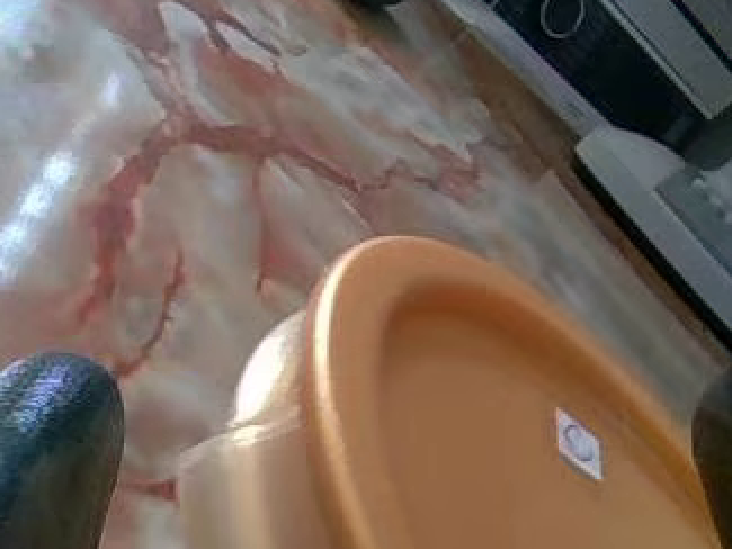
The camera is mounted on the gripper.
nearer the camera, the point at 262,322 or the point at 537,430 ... point at 537,430
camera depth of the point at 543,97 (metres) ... 0.91
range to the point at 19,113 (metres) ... 0.22
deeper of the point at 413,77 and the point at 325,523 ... point at 413,77
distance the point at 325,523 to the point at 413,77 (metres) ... 0.48
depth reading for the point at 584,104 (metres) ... 1.03
